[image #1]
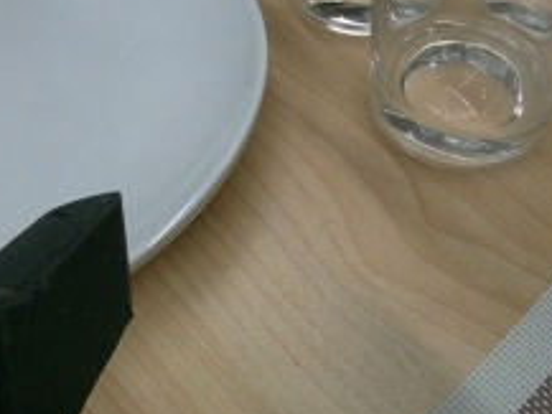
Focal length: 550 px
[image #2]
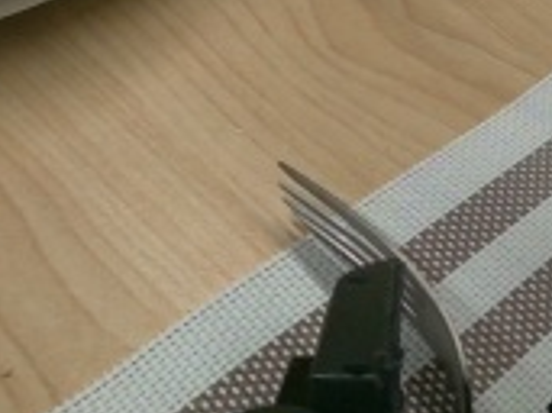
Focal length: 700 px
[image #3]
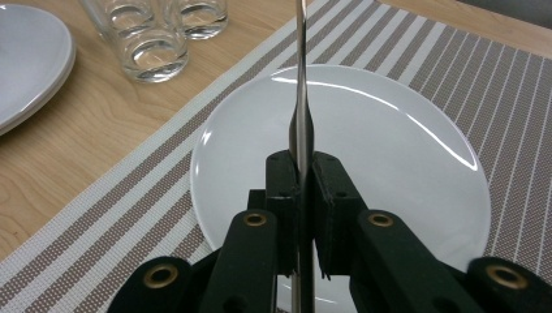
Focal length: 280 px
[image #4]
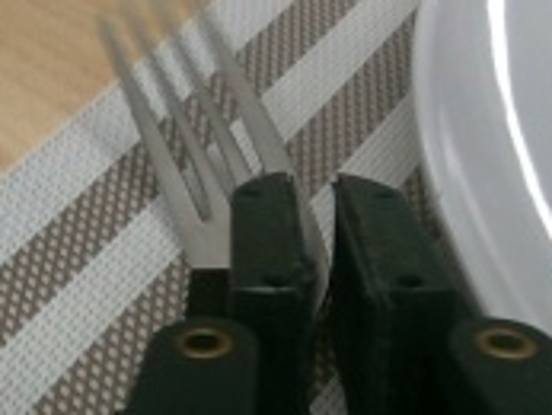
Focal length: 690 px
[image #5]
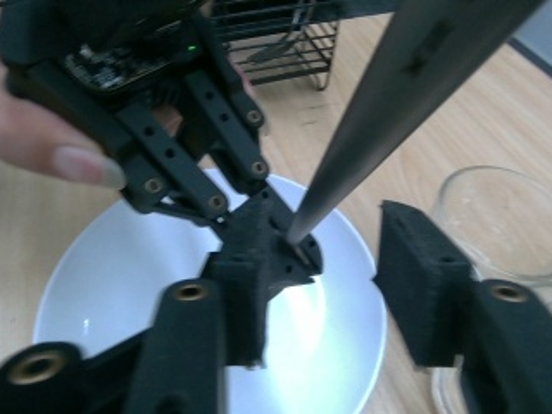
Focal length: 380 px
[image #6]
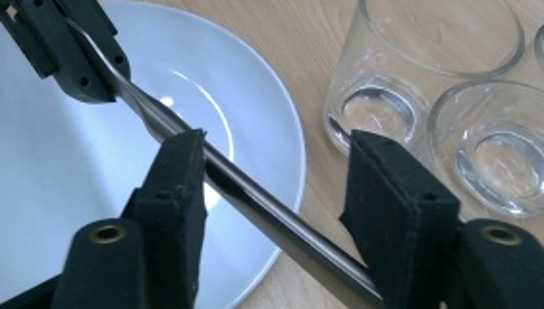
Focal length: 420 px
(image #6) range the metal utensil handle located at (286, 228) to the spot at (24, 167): 6.5 inches
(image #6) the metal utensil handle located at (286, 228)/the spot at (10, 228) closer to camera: the metal utensil handle located at (286, 228)
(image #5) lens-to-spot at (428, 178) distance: 12.5 inches
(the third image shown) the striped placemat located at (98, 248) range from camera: 7.1 inches
